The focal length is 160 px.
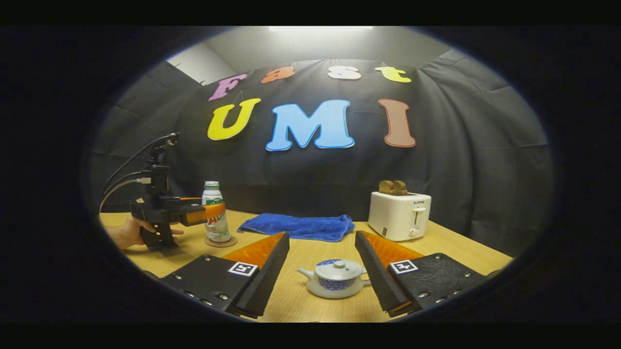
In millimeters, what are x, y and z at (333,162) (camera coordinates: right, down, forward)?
(103, -118, 592)

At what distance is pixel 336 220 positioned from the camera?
1.653 ft

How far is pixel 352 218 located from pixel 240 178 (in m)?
0.53

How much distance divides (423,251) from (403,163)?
1.329 feet

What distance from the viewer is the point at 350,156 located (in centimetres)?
57.5

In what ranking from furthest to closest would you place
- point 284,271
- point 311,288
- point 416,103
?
point 416,103, point 284,271, point 311,288

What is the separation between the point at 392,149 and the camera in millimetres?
541

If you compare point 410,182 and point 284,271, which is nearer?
point 284,271

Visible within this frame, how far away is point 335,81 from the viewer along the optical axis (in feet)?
1.95

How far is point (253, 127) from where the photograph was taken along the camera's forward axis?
0.67 m

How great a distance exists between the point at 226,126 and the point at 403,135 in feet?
2.76

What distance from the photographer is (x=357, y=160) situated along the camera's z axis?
57.1cm

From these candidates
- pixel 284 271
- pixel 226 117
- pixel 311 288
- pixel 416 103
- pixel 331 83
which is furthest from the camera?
pixel 226 117

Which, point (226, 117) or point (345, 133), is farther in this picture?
point (226, 117)

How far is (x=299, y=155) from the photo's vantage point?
0.62 m

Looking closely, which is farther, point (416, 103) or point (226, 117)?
point (226, 117)

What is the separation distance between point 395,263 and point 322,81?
2.784 feet

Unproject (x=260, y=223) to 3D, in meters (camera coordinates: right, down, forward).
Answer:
(-0.146, 0.122, 0.490)

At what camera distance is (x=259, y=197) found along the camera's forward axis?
0.68m

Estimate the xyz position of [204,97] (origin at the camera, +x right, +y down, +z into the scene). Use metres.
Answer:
(-0.715, -0.732, 0.761)

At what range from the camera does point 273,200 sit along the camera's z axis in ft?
2.19

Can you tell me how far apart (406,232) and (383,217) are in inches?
3.64

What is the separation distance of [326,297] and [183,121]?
1.21 meters
